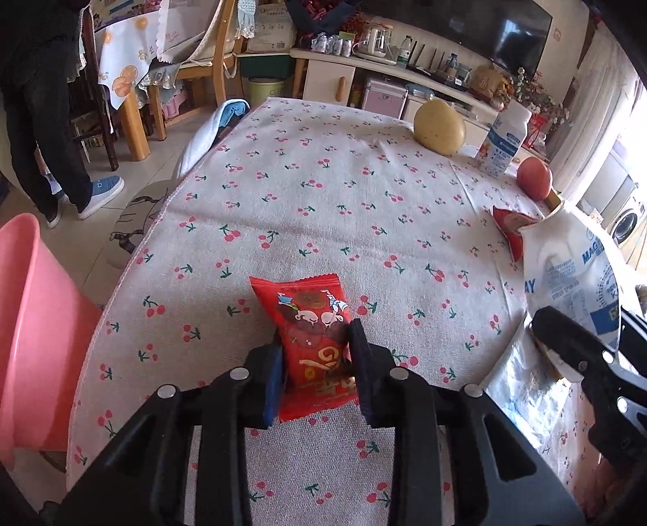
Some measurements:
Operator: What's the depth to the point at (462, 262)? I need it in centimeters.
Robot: 18.7 cm
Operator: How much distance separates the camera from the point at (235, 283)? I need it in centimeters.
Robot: 14.8 cm
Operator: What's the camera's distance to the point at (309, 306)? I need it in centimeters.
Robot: 11.7 cm
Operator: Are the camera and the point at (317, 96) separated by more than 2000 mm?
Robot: nope
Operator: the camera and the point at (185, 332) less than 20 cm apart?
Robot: yep
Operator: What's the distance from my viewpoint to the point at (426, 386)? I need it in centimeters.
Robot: 6.8 cm
